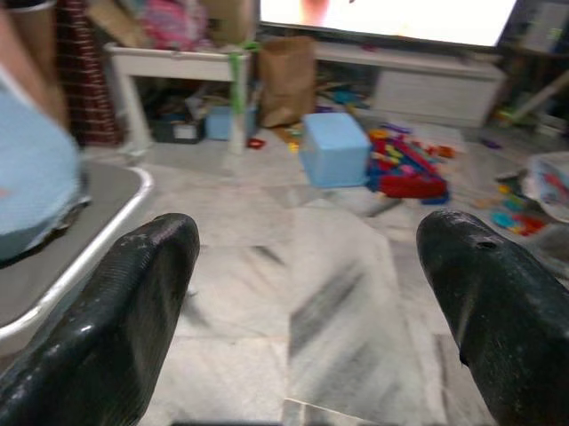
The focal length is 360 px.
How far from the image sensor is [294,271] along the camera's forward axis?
3.596 ft

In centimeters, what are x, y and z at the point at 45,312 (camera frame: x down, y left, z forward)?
(13.6, 32.9, 49.0)

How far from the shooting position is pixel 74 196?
1.970ft

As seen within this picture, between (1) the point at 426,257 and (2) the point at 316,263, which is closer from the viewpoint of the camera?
(1) the point at 426,257

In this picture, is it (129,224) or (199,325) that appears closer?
(129,224)

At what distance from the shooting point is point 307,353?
0.905m

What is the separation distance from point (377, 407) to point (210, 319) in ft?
1.513

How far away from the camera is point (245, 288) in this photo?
3.395ft

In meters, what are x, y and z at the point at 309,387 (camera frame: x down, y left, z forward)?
(0.409, -0.054, 0.845)

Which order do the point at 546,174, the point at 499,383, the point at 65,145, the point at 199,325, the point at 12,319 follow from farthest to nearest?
the point at 546,174, the point at 199,325, the point at 65,145, the point at 12,319, the point at 499,383

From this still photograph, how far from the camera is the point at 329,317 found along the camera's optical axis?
3.229 feet

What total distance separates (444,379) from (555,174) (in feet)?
2.816

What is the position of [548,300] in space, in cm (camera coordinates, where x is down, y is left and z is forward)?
(1.5, -4.4, 6.1)

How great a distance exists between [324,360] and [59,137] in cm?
75.2

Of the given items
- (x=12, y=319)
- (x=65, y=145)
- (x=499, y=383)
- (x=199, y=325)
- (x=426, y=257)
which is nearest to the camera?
(x=499, y=383)

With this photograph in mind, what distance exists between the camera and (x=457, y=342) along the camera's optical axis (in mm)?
84

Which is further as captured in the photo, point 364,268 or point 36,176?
point 364,268

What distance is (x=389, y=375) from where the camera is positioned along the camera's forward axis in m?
0.879

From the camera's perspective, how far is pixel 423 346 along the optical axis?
3.089 feet

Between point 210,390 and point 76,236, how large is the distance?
0.473 m

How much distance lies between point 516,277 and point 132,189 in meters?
0.703

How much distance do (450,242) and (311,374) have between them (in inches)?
34.25

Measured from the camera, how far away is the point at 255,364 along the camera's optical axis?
87.5 cm
